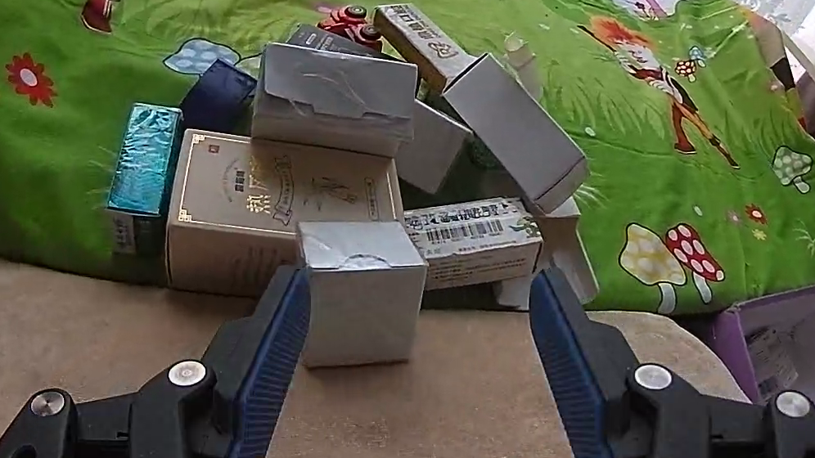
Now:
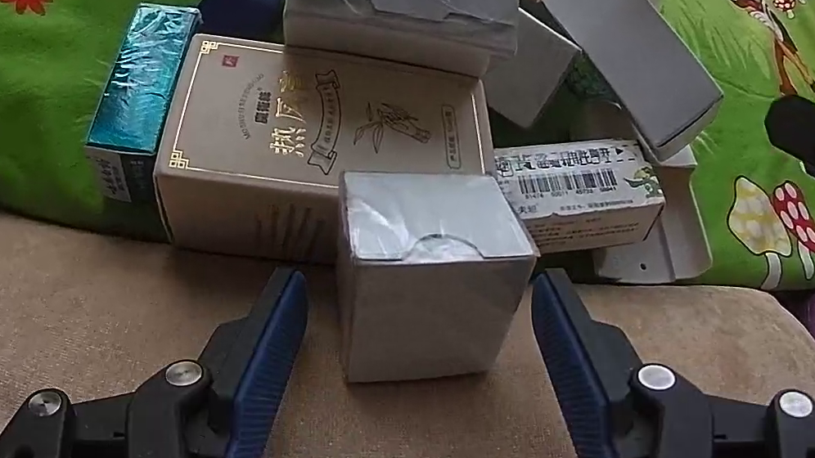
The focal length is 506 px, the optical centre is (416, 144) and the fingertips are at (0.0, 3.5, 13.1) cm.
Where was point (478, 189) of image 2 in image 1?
[389, 230]
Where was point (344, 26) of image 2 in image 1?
[294, 124]
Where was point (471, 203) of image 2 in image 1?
[385, 238]
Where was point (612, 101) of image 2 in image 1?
[501, 169]
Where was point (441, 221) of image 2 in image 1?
[364, 249]
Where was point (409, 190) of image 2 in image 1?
[343, 231]
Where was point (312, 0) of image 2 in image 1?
[271, 106]
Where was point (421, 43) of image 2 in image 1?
[348, 134]
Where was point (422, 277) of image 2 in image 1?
[357, 283]
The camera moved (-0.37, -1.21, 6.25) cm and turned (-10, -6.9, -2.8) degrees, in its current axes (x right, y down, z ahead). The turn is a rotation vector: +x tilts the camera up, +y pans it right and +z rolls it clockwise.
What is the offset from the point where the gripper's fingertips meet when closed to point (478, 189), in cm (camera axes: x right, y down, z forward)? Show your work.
Same point in image 1: (389, 230)
Lens distortion: small
Corrected for the turn = (389, 230) rotated by (10, 6.9, 2.8) degrees = (448, 141)
Parallax in y = 141 - 189 = -48 px
Pixels from centre = 141 - 144 = -3 px
Depth = (focal length × move down - pixels from centre × move ahead) / parallax = (506 × (-1.21) - (-3) × 6.25) / (-48) = (-612.26 - (-18.75)) / (-48) = -593.51 / (-48) = 12.4 cm
Right of the camera = (x - centre x) × depth / focal length = (478 - 416) × 12.4 / 506 = 1.5 cm
Down from the camera = (y - centre y) × depth / focal length = (189 - 144) × 12.4 / 506 = 1.1 cm
From the fingertips = (right, down, depth) - fingertips = (1.5, 1.1, 12.4) - (0.0, 3.5, 13.1) = (1.5, -2.4, -0.7) cm
Between the fingers? no
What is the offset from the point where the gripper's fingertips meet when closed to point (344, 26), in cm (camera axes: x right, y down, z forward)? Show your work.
Same point in image 1: (294, 124)
Lens distortion: small
Corrected for the turn = (294, 124) rotated by (10, 6.9, 2.8) degrees = (358, 31)
Parallax in x = 358 - 344 = 14 px
Pixels from centre = 358 - 416 = -58 px
Depth = (focal length × move right - pixels from centre × move ahead) / parallax = (506 × (-0.37) - (-58) × 6.25) / 14 = (-187.22 - (-362.5)) / 14 = 175.28 / 14 = 12.5 cm
Right of the camera = (x - centre x) × depth / focal length = (344 - 416) × 12.5 / 506 = -1.8 cm
Down from the camera = (y - centre y) × depth / focal length = (26 - 144) × 12.5 / 506 = -2.9 cm
From the fingertips = (right, down, depth) - fingertips = (-1.8, -2.9, 12.5) - (0.0, 3.5, 13.1) = (-1.8, -6.4, -0.6) cm
Between the fingers? no
